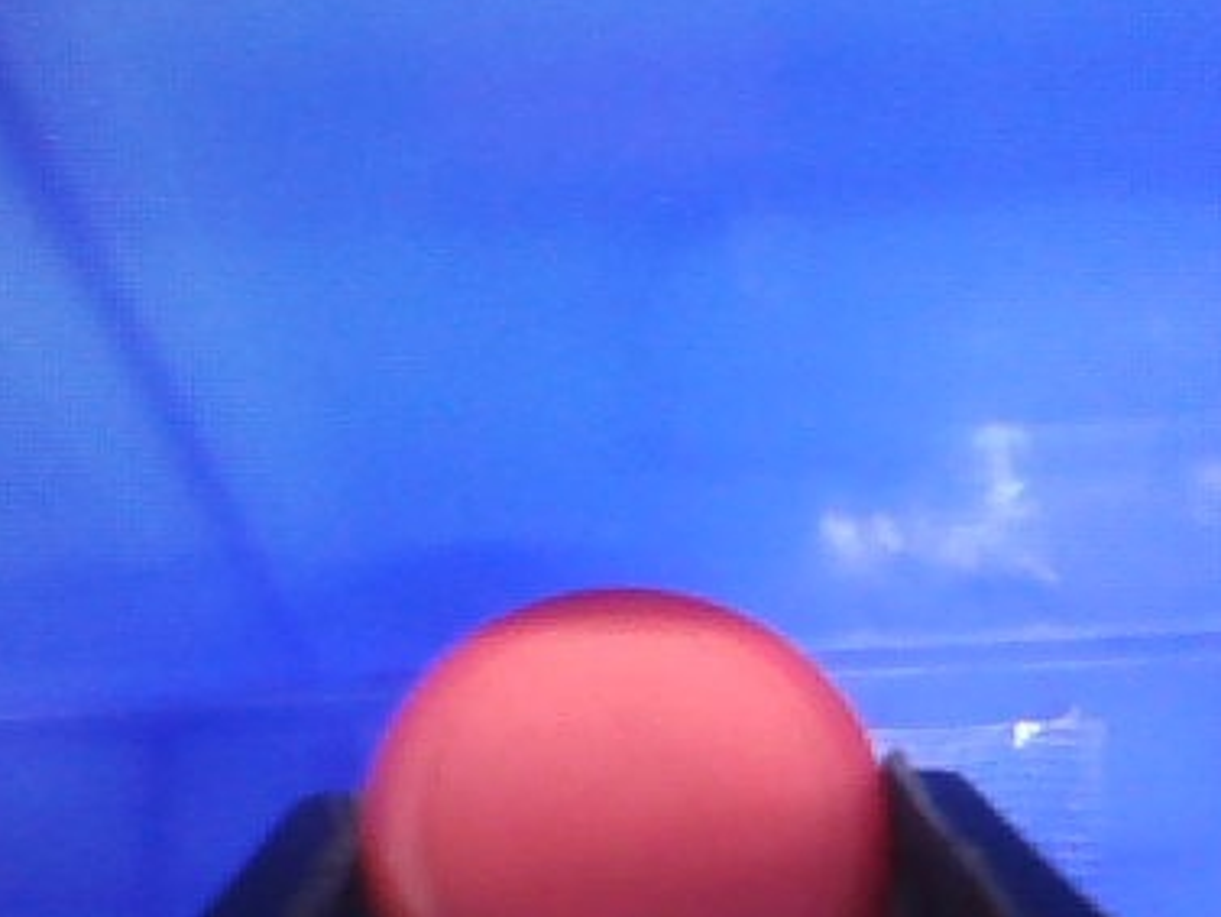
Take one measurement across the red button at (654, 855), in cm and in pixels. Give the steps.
Actual size ~ 3.4 cm
Opposite edges: (364, 855), (889, 855)
Apparent size = 889 - 364 = 525 px
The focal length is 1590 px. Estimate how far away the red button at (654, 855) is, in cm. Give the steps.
Distance = focal length * actual size / apparent size = 1590 * 3.4 / 525 = 10.3 cm
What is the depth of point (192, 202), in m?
0.115
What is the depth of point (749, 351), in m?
0.135
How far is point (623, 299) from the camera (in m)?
0.128
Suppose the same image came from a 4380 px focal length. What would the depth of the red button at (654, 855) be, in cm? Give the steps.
Distance = focal length * actual size / apparent size = 4380 * 3.4 / 525 = 28.4 cm
